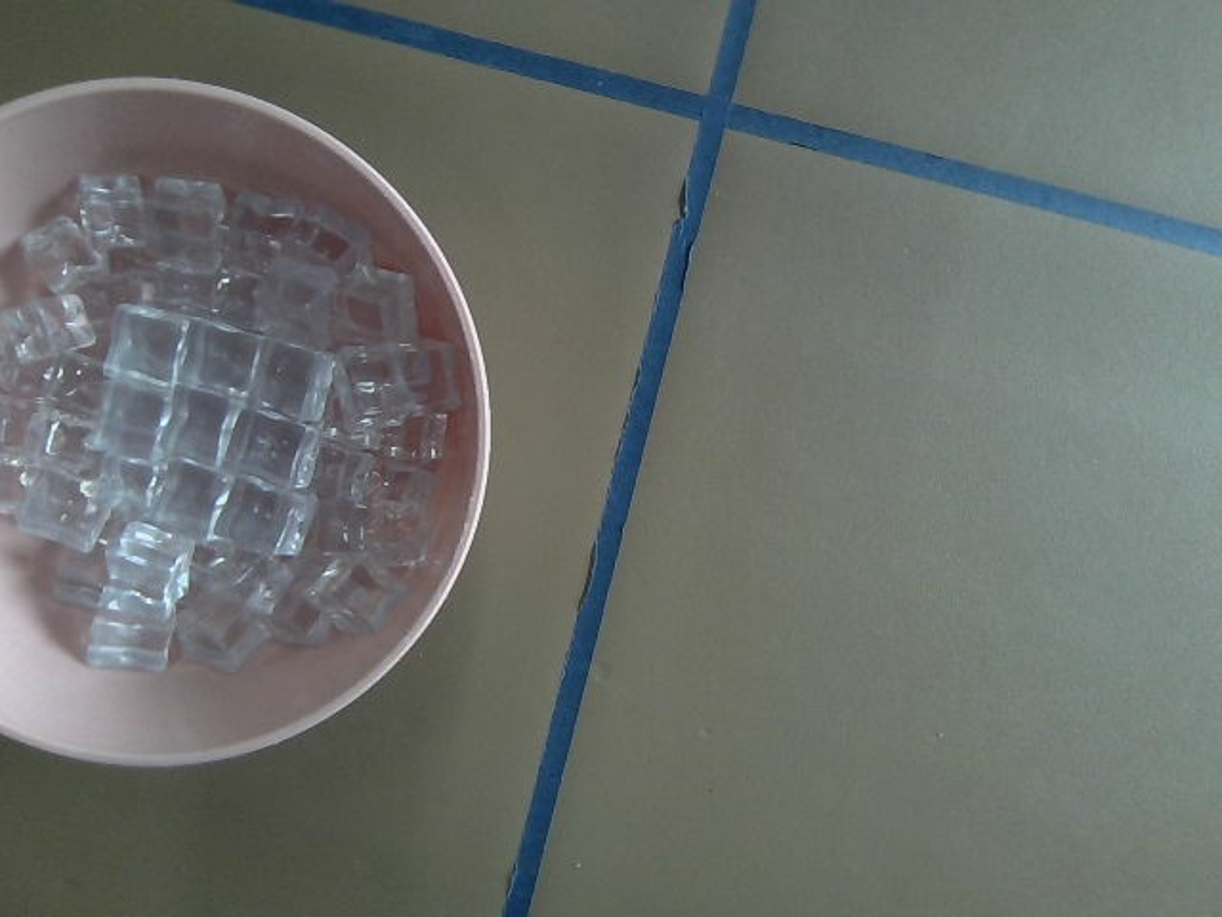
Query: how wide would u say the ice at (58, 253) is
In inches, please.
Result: ~0.9 inches.
